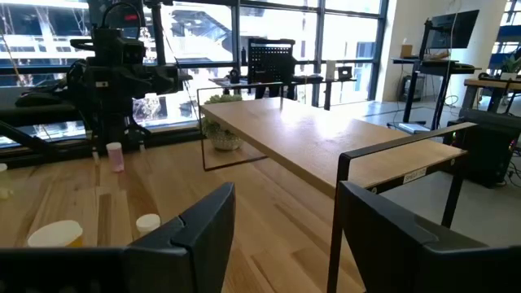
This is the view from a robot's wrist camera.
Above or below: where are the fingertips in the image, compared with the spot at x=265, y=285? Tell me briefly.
In the image, the fingertips are above the spot at x=265, y=285.
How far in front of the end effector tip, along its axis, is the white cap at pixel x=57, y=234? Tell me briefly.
Around 13.4 cm to go.
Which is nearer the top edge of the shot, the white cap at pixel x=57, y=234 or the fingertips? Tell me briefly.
The fingertips are nearer the top of the shot than the white cap at pixel x=57, y=234.
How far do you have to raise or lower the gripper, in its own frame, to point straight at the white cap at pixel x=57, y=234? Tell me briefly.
Go 13.2 cm down.
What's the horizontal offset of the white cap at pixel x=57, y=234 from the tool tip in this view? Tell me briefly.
Best guess: 23.7 cm left.
